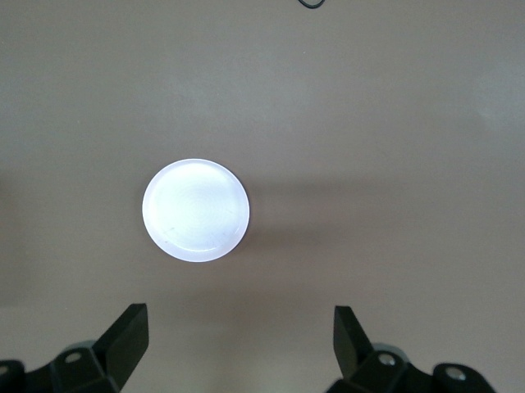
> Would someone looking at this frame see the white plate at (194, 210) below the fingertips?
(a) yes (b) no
(b)
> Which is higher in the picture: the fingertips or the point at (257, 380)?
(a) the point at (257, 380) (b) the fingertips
(b)
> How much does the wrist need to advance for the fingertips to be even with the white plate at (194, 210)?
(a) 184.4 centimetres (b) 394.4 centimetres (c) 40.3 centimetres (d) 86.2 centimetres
(c)
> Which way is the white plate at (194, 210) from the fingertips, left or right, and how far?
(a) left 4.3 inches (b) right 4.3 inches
(a)
